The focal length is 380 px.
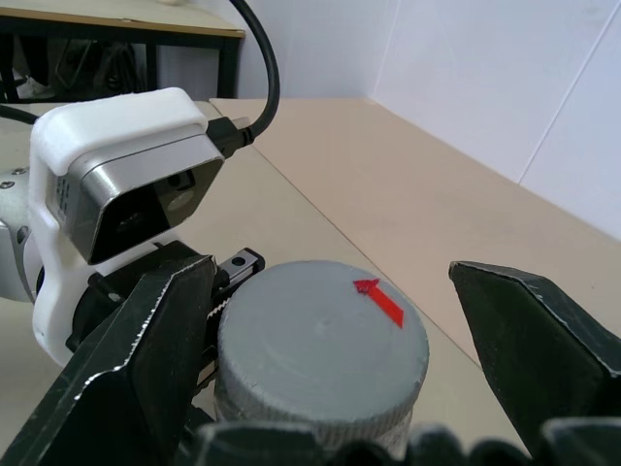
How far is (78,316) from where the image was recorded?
0.463 ft

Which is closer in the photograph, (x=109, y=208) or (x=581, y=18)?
(x=109, y=208)

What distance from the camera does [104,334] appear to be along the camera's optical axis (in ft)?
0.206

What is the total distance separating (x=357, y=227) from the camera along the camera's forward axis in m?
0.436

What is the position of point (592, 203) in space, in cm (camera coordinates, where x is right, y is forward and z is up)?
(43.6, 56.2, 4.3)

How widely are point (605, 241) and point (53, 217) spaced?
2.167 ft

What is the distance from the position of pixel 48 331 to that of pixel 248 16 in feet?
0.496

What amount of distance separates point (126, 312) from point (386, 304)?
0.059 metres

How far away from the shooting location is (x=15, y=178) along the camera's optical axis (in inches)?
6.62

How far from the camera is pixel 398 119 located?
2.628ft

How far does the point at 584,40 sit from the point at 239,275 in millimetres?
634

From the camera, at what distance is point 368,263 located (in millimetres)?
387

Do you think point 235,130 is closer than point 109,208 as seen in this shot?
No

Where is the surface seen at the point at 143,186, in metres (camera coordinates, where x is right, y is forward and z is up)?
(-0.043, 0.104, 0.012)

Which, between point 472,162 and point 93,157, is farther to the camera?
point 472,162

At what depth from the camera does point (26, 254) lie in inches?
6.00

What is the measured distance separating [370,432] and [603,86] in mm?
659

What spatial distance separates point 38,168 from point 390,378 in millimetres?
108

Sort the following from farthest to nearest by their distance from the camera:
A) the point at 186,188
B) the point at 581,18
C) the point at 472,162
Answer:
the point at 472,162, the point at 581,18, the point at 186,188

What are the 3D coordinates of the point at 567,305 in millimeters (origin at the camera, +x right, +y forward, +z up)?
(48, 67, -13)

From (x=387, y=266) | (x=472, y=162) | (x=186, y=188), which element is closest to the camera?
(x=186, y=188)

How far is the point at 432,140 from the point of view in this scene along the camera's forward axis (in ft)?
2.446

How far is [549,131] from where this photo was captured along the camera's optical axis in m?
0.590
